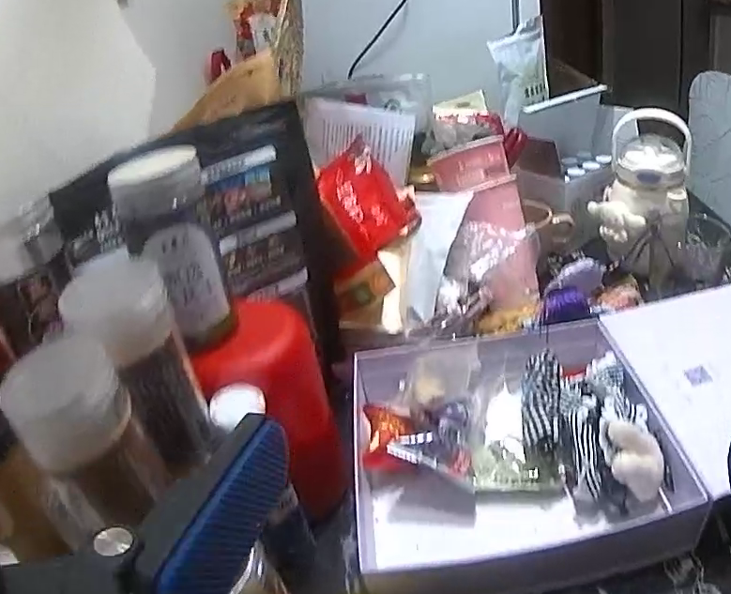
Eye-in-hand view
[request] Depth comparison between the spot at column 132, row 265 and the spot at column 700, row 149: which is farther?
[reply] spot at column 700, row 149
[request] I want to know how far the spot at column 571, row 241 is from the camera. Use inches.
[reply] 27.4
[request] Let me know the depth of the spot at column 142, row 440. Use inches.
[reply] 9.8
[request] Work out how far the spot at column 395, row 419 is from the camera's viewpoint. Use inches.
[reply] 18.0
[request] How much distance separates the camera from the spot at column 42, row 360, in inches?
[reply] 9.3
[request] What depth would a depth sensor at the camera report for the spot at column 646, row 8, in inches?
[reply] 115.2
